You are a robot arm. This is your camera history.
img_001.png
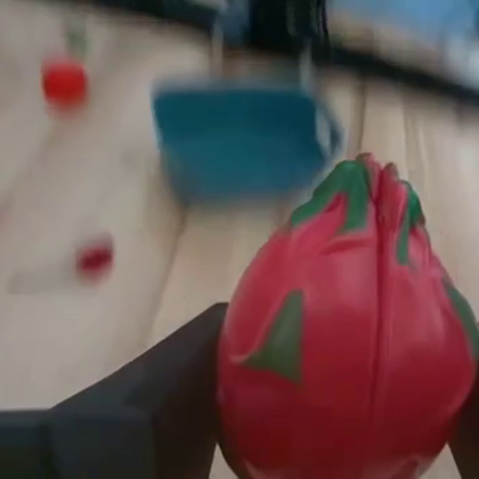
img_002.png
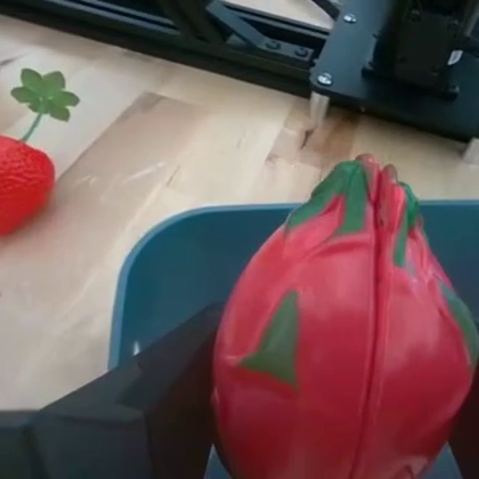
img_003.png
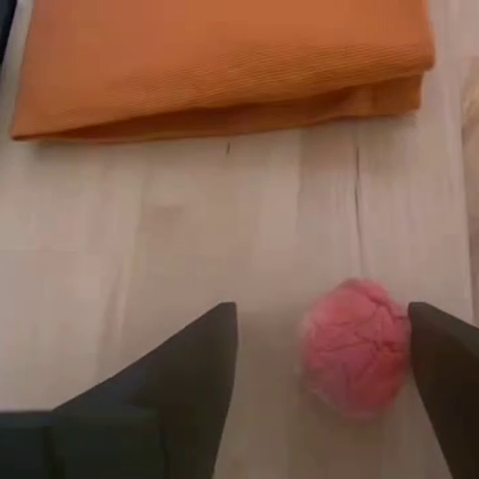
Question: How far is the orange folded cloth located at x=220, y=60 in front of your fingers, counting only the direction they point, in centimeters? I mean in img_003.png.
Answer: 1.8cm

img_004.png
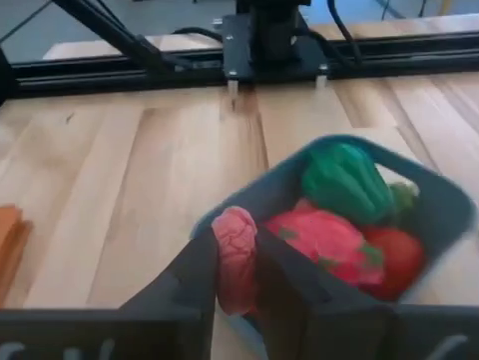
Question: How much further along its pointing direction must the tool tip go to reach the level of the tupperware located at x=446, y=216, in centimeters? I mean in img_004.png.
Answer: 7.8cm

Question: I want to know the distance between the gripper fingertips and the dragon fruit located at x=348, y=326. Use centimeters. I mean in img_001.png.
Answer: 4.0cm

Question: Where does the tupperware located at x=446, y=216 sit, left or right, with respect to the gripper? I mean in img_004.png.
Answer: right

